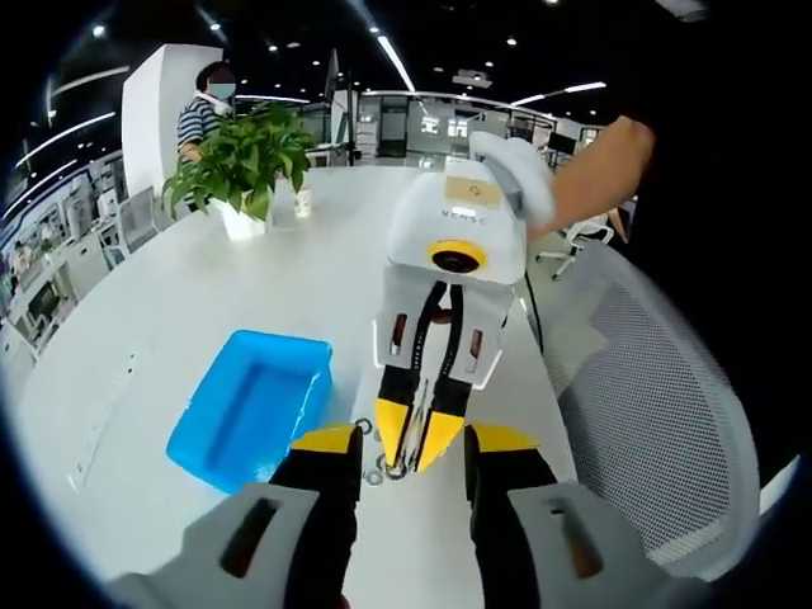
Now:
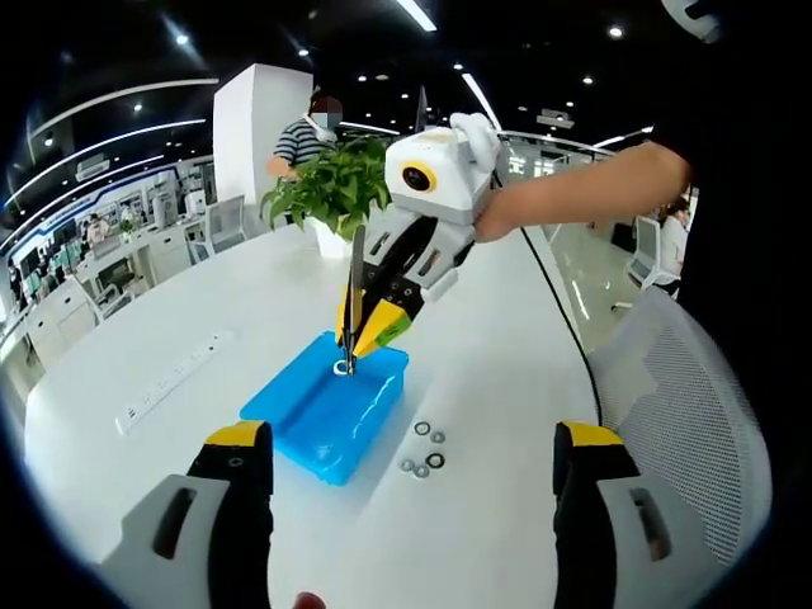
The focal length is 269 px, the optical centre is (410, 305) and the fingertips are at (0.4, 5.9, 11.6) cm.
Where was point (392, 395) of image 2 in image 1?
[322, 395]
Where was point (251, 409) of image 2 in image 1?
[179, 437]
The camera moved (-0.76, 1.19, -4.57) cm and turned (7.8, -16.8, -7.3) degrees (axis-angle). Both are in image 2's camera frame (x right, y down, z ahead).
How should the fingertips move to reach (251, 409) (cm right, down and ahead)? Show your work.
Same point in image 1: (179, 437)
Lens distortion: too large to triangulate
Depth by eye ≈ 22.5 cm
Right of the camera ≈ -16.3 cm
Down from the camera ≈ 10.6 cm
Offset = (right, down, depth) - fingertips = (-16.3, 10.6, 22.5) - (0.4, 5.9, 11.6) = (-16.7, 4.7, 10.9) cm
Between the fingers? no
